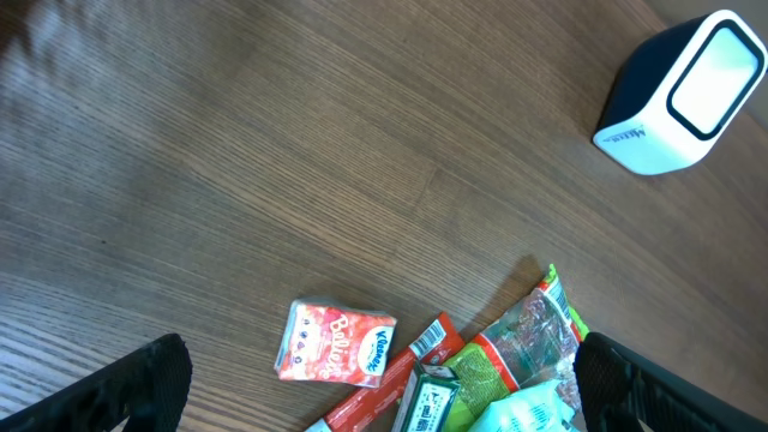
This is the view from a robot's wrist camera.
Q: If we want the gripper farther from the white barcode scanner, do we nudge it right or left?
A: left
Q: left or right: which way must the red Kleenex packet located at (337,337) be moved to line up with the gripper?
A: right
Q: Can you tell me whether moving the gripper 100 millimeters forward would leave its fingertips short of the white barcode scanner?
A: Yep
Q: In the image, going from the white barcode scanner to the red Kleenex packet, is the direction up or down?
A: down
